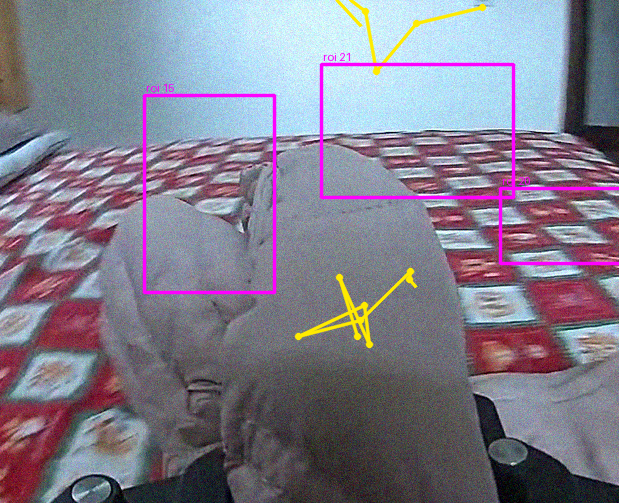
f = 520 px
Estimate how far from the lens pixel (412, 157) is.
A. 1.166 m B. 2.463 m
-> A.
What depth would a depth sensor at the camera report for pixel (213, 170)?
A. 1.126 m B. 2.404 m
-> A.
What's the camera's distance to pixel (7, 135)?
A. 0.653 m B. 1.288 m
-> B.
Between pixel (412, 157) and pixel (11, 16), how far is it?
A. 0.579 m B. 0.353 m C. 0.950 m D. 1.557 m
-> D.
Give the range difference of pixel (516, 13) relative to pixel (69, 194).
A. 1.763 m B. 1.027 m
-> B.
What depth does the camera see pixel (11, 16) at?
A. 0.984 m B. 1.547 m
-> B.
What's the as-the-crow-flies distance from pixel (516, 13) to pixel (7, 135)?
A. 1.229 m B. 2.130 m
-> B.
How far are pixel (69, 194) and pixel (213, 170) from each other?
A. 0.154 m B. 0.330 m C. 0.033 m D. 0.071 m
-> B.
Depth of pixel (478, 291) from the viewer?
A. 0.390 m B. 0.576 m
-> B.
